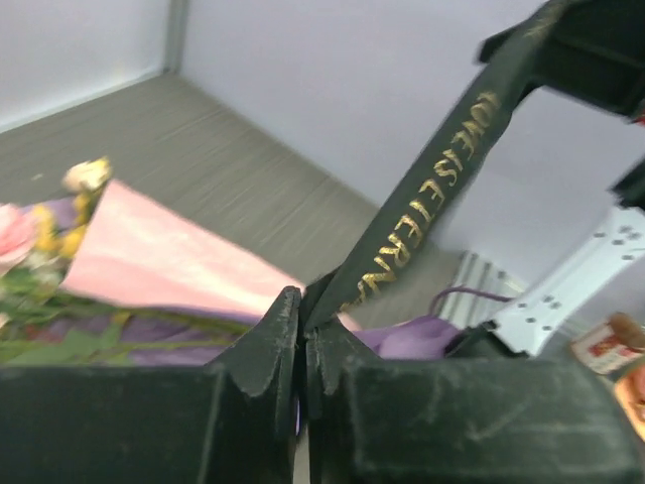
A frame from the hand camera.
point (469,248) or point (129,192) farther away = Point (469,248)
estimated depth of point (639,422) = 69.4 centimeters
closer one (point (569,88), point (264,206)) = Point (569,88)
depth at point (172,185) = 69.2 centimeters
point (642,397) depth (from camera) = 70.8 centimeters
